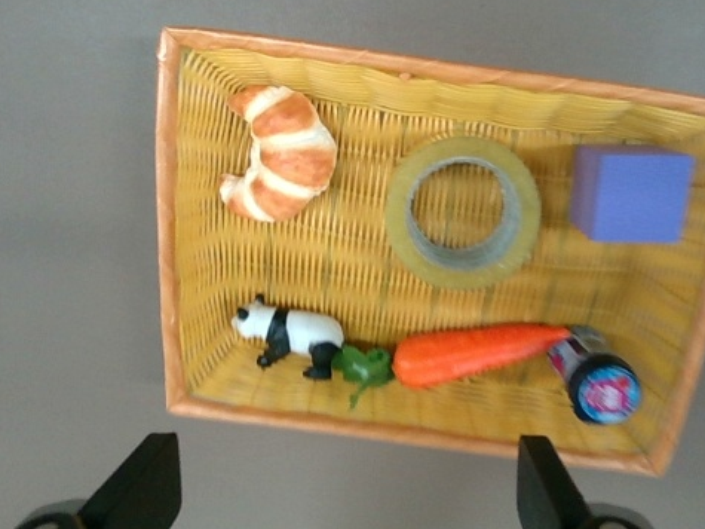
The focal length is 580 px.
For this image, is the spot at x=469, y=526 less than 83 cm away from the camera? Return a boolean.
true
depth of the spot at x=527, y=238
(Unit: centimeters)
That's 40.4 cm.
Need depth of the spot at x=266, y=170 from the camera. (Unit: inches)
That's 16.1 in.
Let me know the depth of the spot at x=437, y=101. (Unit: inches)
The spot at x=437, y=101 sits about 16.0 in away.
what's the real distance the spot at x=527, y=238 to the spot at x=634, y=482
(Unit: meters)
0.283 m
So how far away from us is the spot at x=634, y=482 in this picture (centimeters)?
About 52.0 cm.
